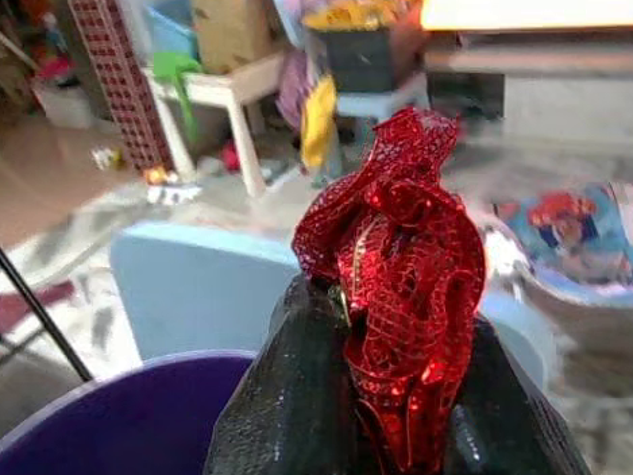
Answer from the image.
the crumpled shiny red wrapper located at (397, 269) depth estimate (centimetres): 6.6
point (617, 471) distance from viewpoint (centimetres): 85.6
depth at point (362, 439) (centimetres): 6.2
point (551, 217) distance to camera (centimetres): 116.5
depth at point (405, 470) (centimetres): 5.9
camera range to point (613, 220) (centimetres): 112.5
